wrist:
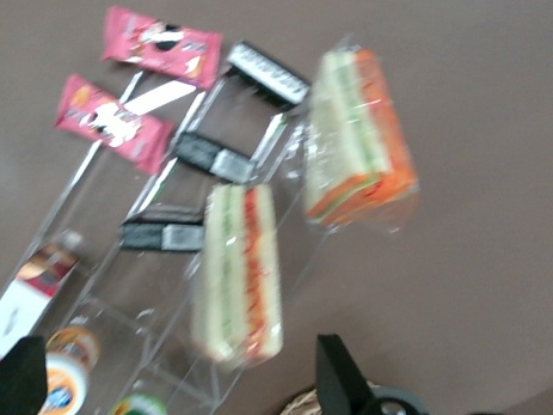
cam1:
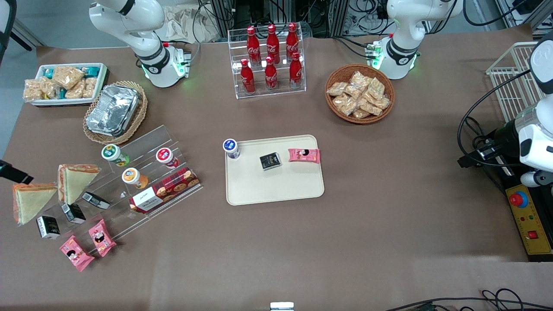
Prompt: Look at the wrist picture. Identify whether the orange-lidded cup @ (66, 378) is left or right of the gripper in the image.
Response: Left.

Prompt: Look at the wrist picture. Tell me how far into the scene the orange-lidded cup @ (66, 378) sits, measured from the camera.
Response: ~38.3 cm.

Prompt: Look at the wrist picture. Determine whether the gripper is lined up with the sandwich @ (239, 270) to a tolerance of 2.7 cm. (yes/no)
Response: No.

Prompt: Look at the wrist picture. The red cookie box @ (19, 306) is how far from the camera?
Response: ~43.6 cm.

